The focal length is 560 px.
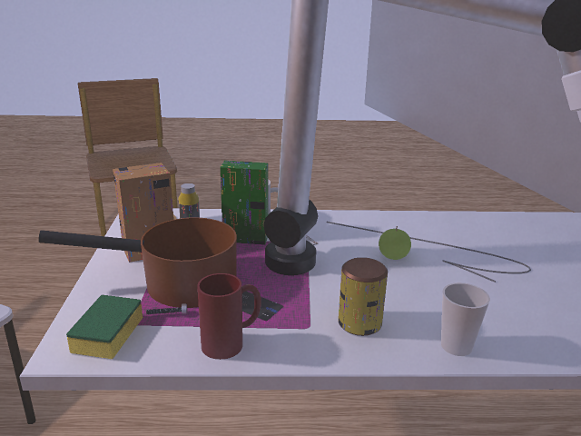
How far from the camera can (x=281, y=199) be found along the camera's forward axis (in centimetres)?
103.4

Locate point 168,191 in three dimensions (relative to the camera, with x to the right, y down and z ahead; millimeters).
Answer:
(-237, -52, 1084)

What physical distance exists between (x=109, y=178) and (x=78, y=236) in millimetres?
1938

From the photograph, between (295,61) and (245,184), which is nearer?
(295,61)

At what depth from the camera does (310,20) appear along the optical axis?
2.893 feet

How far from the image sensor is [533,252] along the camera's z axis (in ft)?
3.88

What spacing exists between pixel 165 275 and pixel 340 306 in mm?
300

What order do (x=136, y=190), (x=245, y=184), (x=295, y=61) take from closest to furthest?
(x=295, y=61) → (x=136, y=190) → (x=245, y=184)

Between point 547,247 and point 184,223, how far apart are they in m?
0.77

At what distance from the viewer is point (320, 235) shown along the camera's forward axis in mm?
1230

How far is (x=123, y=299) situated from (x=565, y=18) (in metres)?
0.78

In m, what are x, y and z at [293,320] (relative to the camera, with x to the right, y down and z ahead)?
(0.005, 0.173, 0.946)

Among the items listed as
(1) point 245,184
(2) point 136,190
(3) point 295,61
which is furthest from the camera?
(1) point 245,184

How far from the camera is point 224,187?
1.14 m

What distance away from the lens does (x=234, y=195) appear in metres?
1.14

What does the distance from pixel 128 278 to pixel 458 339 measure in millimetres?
605

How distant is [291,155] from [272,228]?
0.15 m

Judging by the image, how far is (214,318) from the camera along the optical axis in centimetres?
82.0

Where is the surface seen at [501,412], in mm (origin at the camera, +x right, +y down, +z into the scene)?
(770, 711, 2027)

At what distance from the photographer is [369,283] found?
86.3cm

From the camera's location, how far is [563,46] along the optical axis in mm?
760

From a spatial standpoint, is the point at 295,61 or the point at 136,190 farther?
the point at 136,190
